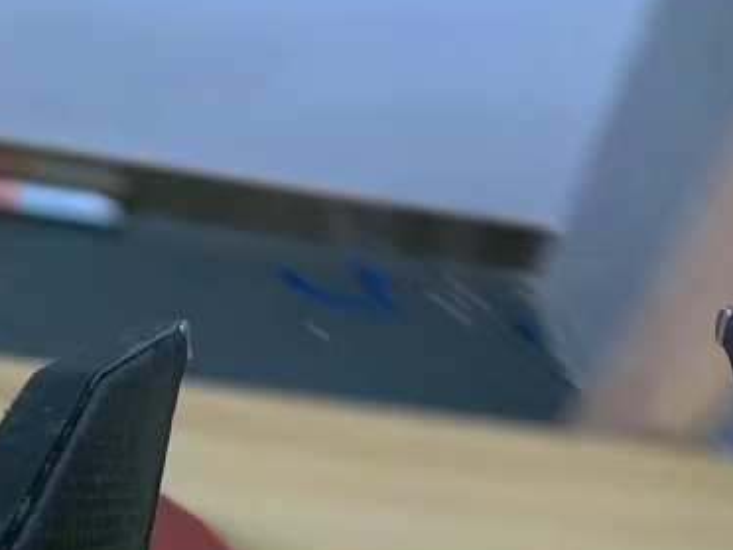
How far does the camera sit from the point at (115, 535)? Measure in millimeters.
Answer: It's 77mm away.
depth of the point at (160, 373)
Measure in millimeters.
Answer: Roughly 92mm from the viewpoint.
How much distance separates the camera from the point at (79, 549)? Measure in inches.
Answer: The depth is 2.7in.
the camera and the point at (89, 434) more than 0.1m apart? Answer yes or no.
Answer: No.
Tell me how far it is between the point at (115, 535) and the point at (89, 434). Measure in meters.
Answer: It comes to 0.012m.
